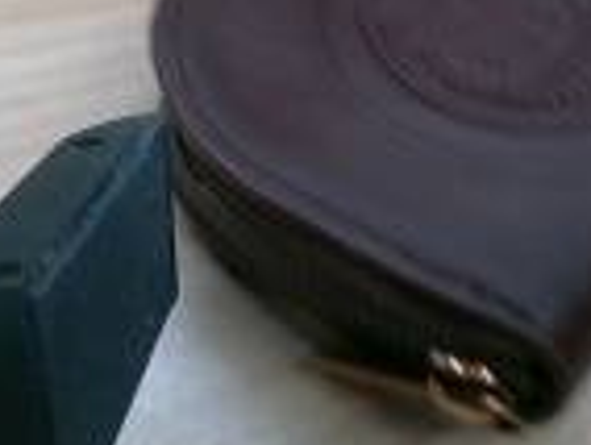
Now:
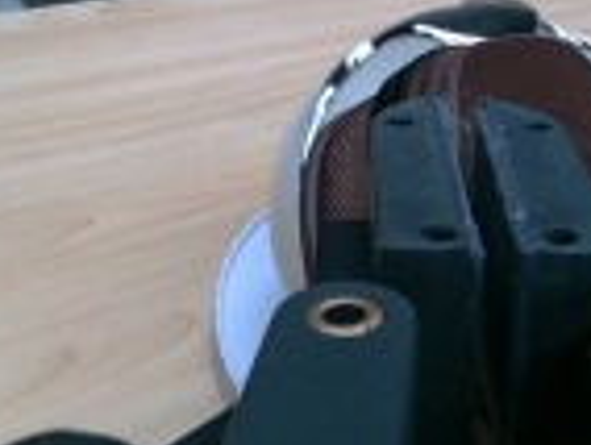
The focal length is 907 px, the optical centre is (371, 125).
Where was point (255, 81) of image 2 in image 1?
out of view
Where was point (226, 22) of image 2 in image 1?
out of view
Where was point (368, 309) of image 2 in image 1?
on the gripper
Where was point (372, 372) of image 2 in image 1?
on the gripper
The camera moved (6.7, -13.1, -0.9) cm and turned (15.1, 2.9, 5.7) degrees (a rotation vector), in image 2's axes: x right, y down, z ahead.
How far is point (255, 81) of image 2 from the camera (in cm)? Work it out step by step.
In image 1: out of view, so can't triangulate
Depth ≈ 45.5 cm
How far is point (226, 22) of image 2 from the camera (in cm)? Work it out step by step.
In image 1: out of view, so can't triangulate
Depth ≈ 49.8 cm
